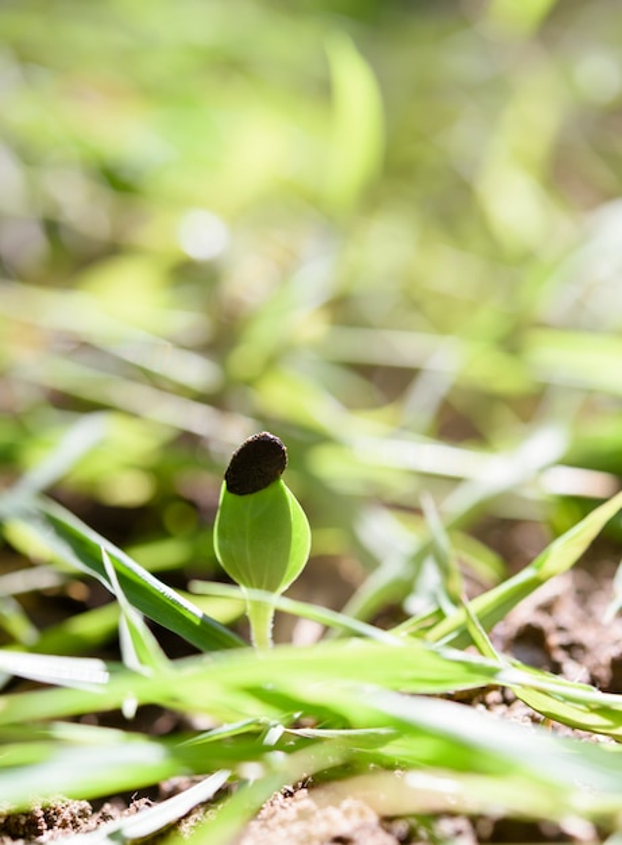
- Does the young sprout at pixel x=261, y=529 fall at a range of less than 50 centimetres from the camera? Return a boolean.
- true
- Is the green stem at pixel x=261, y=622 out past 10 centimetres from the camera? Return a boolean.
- true
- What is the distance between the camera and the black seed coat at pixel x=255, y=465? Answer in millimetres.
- 222 millimetres
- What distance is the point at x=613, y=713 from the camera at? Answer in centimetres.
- 22.6 centimetres
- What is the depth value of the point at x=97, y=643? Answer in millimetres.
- 280 millimetres
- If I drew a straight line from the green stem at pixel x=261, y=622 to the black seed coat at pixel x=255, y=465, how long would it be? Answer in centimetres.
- 3.1 centimetres
